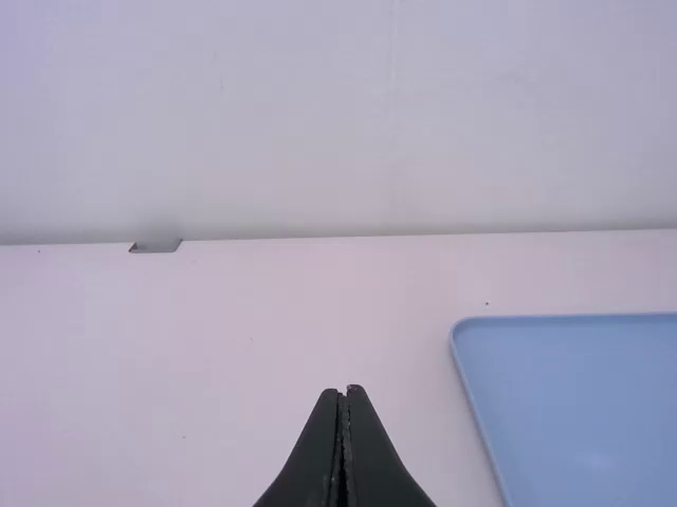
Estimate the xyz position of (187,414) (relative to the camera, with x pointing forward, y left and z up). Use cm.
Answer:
(32.9, 12.1, -12.5)

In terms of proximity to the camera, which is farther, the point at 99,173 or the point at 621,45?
the point at 99,173

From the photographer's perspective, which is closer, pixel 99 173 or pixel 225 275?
pixel 225 275

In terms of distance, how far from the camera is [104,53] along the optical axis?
1.565ft

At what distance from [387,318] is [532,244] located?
0.262m

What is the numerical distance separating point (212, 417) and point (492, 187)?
0.454 m

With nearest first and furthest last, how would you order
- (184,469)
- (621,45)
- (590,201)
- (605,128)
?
(184,469) → (621,45) → (605,128) → (590,201)

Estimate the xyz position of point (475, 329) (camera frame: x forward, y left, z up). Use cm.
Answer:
(40.4, -13.2, -6.9)

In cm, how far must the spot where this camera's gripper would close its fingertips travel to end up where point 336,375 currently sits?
27.7

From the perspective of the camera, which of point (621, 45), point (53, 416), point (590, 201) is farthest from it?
point (590, 201)

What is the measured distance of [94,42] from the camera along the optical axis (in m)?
0.471

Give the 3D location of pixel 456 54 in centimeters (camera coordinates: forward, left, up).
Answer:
(48.2, -13.6, 23.9)

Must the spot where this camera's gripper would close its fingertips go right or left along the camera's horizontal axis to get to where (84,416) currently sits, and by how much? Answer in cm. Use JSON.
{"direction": "left", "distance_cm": 20.5}

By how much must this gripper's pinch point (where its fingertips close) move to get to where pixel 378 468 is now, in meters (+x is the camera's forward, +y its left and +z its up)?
(-0.035, -0.005, 0.004)

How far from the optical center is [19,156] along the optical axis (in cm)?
54.0

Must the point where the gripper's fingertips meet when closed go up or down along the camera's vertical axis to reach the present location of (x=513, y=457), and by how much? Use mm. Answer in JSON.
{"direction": "down", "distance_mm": 104}

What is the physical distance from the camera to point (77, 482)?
28.2 centimetres

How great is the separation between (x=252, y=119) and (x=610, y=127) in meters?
0.458

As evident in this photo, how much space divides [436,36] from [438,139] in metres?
0.121

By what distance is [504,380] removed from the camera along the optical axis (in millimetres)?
347

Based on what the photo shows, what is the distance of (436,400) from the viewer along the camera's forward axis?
33.9 cm

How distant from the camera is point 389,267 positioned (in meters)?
0.515

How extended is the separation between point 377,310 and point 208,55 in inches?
13.82

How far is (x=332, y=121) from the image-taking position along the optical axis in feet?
1.712

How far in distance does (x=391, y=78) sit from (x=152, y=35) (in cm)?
27.9

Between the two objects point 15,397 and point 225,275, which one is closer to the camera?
point 15,397

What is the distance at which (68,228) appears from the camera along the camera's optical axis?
0.594 m
